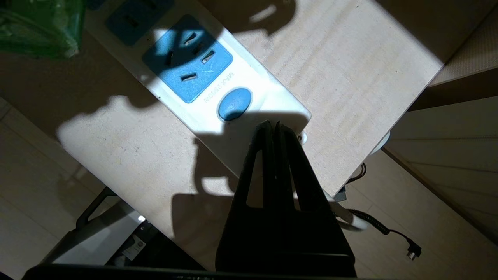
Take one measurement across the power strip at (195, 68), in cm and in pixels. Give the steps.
Physical span ≈ 5.7 cm
Edges: (162, 103), (230, 33)
Span in the image = √((230 - 162)² + (103 - 33)²) = 98 px
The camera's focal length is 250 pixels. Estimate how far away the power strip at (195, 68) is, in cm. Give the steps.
Distance from the camera = focal length · physical span / span in the image = 250 · 5.7 / 98 = 14.5 cm
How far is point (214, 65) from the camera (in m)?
0.14
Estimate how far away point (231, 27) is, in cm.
17.2
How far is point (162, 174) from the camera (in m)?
0.17
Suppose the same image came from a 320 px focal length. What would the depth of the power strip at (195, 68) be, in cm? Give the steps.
Distance from the camera = focal length · physical span / span in the image = 320 · 5.7 / 98 = 18.6 cm
